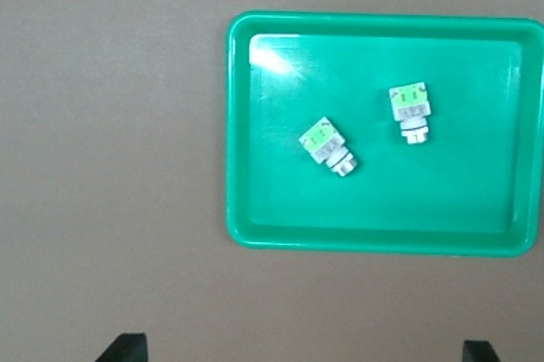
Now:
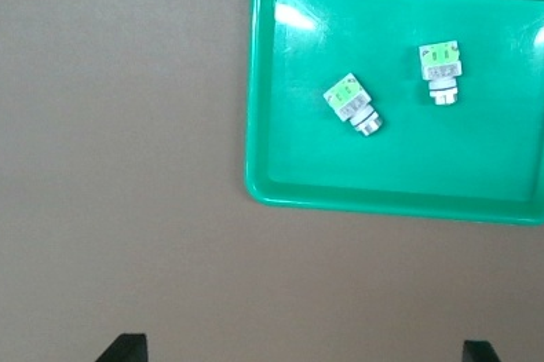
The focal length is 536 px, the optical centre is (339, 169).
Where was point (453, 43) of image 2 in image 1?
[421, 84]
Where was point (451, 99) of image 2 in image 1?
[422, 138]
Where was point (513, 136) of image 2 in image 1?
[485, 171]
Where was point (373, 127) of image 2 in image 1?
[349, 167]
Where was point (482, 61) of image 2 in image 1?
[451, 100]
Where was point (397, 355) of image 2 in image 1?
out of view
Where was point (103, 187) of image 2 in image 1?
[90, 236]
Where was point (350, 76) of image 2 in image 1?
[324, 120]
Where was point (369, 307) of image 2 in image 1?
[355, 345]
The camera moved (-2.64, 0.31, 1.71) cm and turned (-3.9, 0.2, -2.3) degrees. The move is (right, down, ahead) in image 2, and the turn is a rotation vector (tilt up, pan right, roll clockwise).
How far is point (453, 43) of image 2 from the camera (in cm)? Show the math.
In image 1: (421, 84)
Lens distortion: small
Corrected for the turn = (421, 84) rotated by (3.9, -0.2, 2.3) degrees = (424, 50)
Disparity in x = 424 − 453 = -29 px
Pixels from centre = 424 − 339 = 85 px
Depth = (focal length × move right − pixels from centre × move ahead) / disparity = (536 × (-2.64) − 85 × 1.71) / (-29) = (-1415.04 − 145.35) / (-29) = -1560.39 / (-29) = 53.8 cm
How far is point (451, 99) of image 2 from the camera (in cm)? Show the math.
In image 1: (422, 138)
Lens distortion: small
Corrected for the turn = (422, 138) rotated by (3.9, -0.2, 2.3) degrees = (423, 105)
Disparity in x = 423 − 451 = -28 px
Pixels from centre = 423 − 339 = 84 px
Depth = (focal length × move right − pixels from centre × move ahead) / disparity = (536 × (-2.64) − 84 × 1.71) / (-28) = (-1415.04 − 143.64) / (-28) = -1558.68 / (-28) = 55.7 cm
